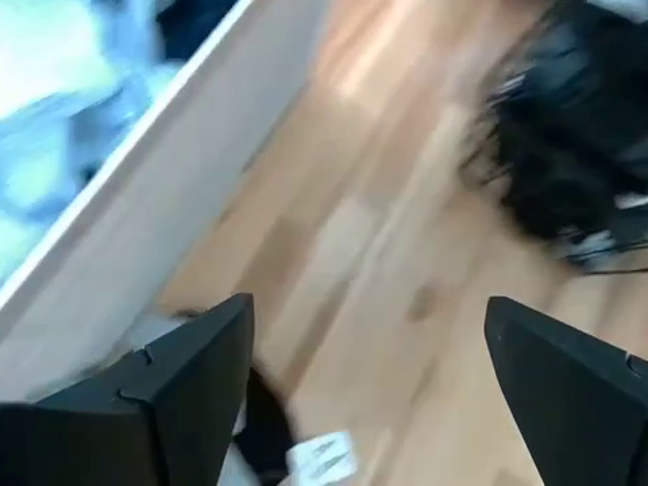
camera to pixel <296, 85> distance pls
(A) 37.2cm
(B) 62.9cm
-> A
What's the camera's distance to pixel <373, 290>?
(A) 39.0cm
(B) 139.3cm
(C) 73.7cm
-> A
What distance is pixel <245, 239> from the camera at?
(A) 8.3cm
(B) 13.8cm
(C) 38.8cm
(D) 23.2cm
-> C
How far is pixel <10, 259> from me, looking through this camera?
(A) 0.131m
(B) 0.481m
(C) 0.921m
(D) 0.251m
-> D
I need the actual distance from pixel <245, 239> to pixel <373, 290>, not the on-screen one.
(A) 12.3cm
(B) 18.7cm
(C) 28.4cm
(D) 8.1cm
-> A
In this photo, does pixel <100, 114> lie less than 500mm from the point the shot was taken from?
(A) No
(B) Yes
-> B
